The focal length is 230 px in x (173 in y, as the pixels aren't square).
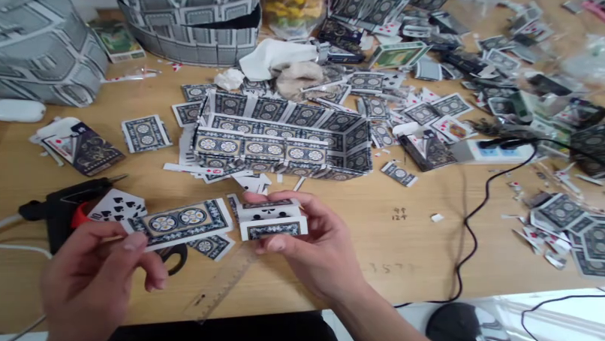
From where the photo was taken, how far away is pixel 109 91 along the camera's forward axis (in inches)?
13.05

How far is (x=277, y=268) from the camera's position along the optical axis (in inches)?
12.11

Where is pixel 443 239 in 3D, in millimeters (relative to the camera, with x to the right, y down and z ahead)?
(209, 141, 410)

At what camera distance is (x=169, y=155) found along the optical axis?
0.323m

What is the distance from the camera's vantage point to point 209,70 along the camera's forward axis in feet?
1.362

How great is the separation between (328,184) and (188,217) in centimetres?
24.9

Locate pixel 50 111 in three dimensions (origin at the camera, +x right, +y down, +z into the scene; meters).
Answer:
(-0.381, -0.121, 0.290)

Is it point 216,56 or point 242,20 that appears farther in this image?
point 242,20

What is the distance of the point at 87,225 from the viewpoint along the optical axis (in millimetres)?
162

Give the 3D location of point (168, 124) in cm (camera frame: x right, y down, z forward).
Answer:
(-21.1, -9.8, 33.9)

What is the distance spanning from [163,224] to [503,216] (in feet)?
1.763

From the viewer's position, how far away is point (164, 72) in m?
0.378

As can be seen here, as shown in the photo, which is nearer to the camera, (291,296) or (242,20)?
(291,296)

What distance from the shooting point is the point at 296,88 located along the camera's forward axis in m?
0.425

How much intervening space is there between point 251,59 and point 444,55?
45.1 cm

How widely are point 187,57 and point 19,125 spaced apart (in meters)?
0.293

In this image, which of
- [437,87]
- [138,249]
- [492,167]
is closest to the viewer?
[138,249]

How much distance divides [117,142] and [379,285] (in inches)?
18.17

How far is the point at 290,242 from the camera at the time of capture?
0.629 ft

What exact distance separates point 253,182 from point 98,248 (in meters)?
0.213

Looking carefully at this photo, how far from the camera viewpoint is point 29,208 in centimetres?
22.3

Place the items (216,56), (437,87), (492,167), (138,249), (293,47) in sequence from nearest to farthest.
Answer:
(138,249)
(216,56)
(293,47)
(492,167)
(437,87)

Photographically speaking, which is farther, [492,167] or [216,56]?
[492,167]
